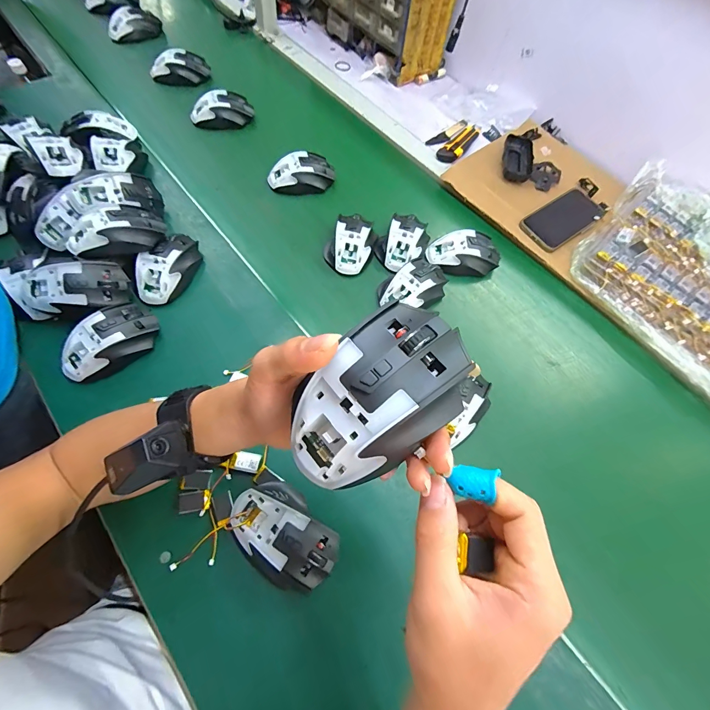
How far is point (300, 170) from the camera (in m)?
0.60
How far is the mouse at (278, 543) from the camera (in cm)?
34.9
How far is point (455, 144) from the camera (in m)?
0.69
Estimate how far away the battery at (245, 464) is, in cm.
39.4
